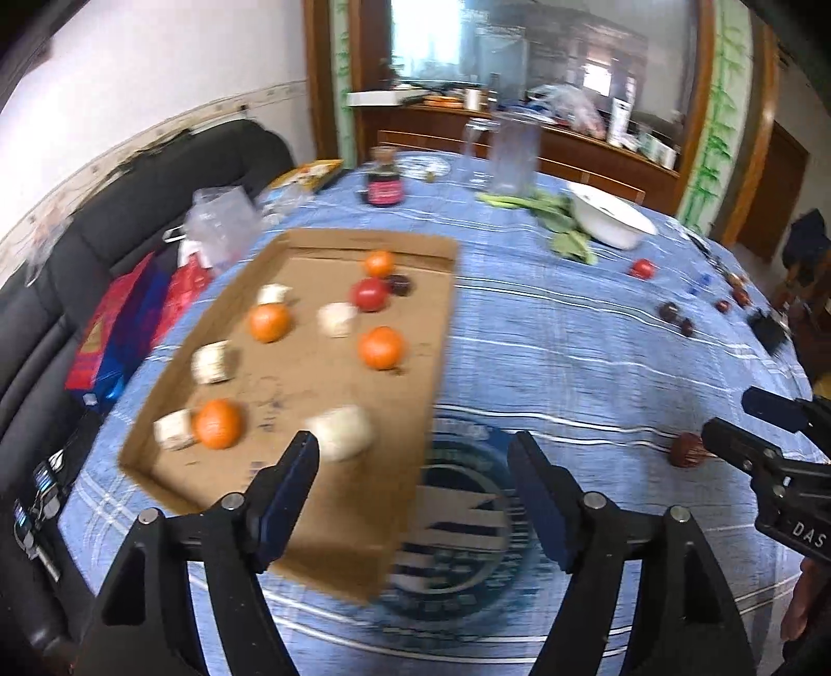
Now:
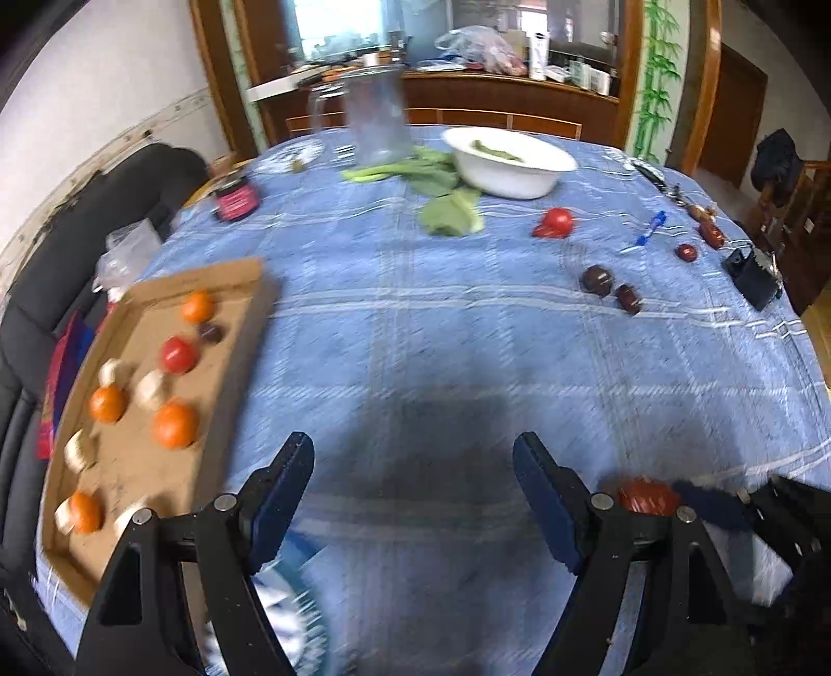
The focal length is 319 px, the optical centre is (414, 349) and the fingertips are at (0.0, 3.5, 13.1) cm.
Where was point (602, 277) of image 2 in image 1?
[674, 310]
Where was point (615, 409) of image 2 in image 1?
[683, 389]
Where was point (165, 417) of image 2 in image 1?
[375, 340]
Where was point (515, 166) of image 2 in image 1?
[623, 224]
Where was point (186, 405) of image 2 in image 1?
[395, 335]
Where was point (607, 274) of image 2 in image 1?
[677, 309]
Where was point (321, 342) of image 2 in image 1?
[503, 313]
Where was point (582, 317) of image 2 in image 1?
[663, 333]
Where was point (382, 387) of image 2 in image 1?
[554, 349]
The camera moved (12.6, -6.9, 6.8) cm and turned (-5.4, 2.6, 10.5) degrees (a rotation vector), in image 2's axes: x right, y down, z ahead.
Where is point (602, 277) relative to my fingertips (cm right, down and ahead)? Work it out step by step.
In image 1: (674, 310)
Lens distortion: too large to triangulate
Depth by eye ≈ 21.6 cm
Right of the camera ≈ 14.9 cm
Down from the camera ≈ -5.7 cm
From the fingertips = (right, down, depth) - fingertips = (14.9, -5.7, 21.6) - (0.0, 3.5, 13.1) = (14.9, -9.2, 8.5) cm
If I closed now, would that point be between the fingertips? no
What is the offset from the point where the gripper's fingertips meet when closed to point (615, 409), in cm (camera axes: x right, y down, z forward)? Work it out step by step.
In image 1: (683, 389)
Lens distortion: too large to triangulate
Depth by eye ≈ 17.2 cm
Right of the camera ≈ 12.9 cm
Down from the camera ≈ 3.8 cm
From the fingertips = (right, down, depth) - fingertips = (12.9, 3.8, 17.2) - (0.0, 3.5, 13.1) = (12.9, 0.3, 4.1) cm
If I closed now, would that point be between the fingertips? no
